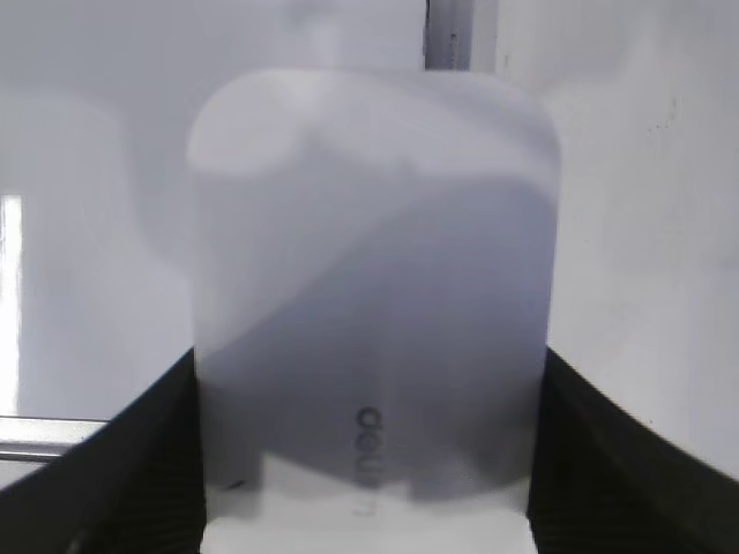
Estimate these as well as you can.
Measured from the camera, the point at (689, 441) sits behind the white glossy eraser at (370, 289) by 14.7 cm.
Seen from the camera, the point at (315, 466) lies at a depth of 11.4 cm.
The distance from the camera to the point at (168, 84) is 24.0 cm.
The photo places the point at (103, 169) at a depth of 24.3 cm.
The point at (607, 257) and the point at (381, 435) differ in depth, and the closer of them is the point at (381, 435).
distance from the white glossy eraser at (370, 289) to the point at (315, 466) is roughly 3.8 cm
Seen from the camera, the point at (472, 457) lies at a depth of 11.2 cm.
